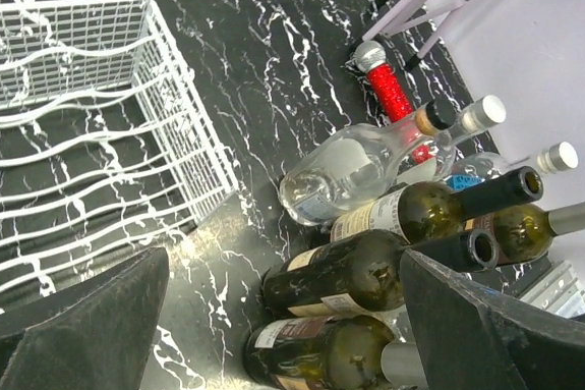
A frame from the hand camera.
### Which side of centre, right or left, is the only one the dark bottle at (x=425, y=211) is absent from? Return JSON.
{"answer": "left"}

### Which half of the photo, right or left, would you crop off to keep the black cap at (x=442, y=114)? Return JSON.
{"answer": "left"}

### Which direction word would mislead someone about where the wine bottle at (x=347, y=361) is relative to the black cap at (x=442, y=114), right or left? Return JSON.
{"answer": "right"}

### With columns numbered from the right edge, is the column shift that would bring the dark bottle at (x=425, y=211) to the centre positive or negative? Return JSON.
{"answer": "positive"}

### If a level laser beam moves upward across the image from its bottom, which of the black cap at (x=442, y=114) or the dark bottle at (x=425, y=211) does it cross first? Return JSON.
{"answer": "the dark bottle"}

